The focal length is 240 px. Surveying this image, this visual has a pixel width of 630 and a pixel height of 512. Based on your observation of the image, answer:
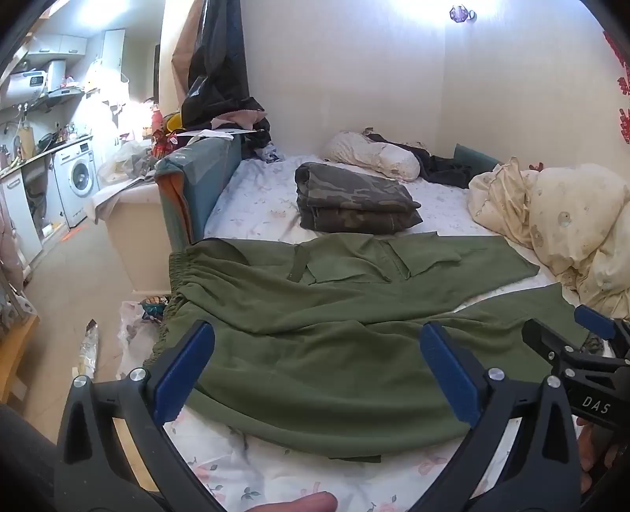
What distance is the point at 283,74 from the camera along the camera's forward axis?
50.00 inches

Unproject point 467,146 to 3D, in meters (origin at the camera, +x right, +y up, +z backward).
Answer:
(1.057, 0.741, -1.330)

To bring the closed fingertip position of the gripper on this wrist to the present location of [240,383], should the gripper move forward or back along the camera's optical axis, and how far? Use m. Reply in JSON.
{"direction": "forward", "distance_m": 0.101}

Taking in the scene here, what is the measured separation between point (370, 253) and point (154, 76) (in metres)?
3.546

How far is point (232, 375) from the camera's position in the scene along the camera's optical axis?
9.32 inches

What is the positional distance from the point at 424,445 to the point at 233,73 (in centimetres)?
154.4

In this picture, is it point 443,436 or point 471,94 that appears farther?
point 471,94

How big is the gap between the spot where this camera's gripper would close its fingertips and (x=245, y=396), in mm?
171

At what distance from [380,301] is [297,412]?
0.246 m

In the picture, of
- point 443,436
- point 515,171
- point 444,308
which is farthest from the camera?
point 515,171

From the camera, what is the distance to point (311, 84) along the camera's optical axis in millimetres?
1341

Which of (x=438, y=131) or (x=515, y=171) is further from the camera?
(x=438, y=131)

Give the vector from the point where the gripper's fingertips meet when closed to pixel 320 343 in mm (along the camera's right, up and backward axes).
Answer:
(6, -89, -185)

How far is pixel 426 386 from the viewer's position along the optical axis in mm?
264

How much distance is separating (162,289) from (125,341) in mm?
272

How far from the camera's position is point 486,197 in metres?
0.761

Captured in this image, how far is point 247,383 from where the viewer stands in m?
0.233

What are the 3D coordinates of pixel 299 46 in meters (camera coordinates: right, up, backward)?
(-0.107, 1.362, -1.167)

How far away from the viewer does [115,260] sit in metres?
1.115

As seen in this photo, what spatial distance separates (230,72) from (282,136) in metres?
0.611

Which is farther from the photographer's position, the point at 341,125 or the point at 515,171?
the point at 341,125

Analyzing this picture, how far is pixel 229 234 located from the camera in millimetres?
543

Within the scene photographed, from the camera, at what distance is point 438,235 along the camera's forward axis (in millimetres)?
619

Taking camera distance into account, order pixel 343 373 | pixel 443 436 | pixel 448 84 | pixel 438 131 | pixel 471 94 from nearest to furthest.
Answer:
pixel 443 436 < pixel 343 373 < pixel 471 94 < pixel 448 84 < pixel 438 131

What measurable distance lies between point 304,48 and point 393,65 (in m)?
0.645

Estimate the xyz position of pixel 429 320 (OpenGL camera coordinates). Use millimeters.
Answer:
(194, -114, -372)

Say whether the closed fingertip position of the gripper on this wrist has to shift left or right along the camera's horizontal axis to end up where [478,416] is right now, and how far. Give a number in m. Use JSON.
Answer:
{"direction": "right", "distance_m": 0.050}
